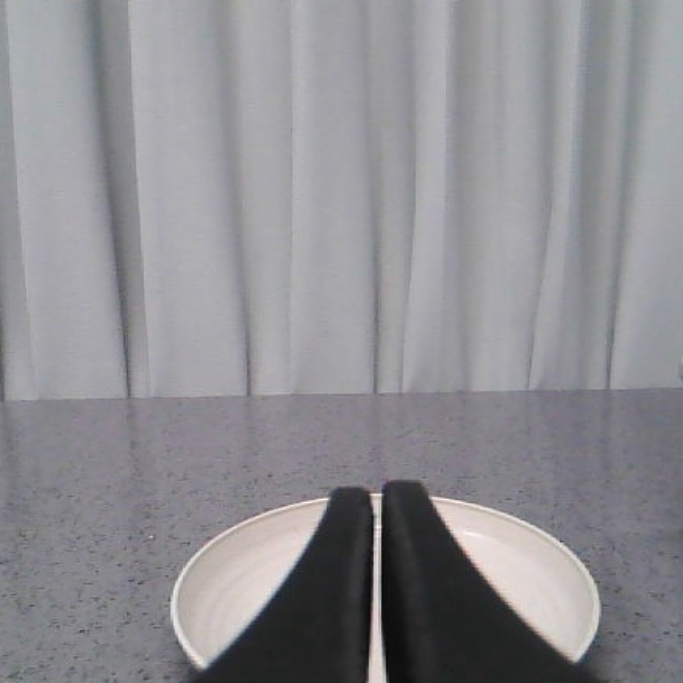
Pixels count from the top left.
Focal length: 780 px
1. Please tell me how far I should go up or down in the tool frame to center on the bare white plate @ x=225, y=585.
Down 18 cm
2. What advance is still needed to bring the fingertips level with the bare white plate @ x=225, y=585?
22 cm
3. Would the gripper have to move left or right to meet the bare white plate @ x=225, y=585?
Left
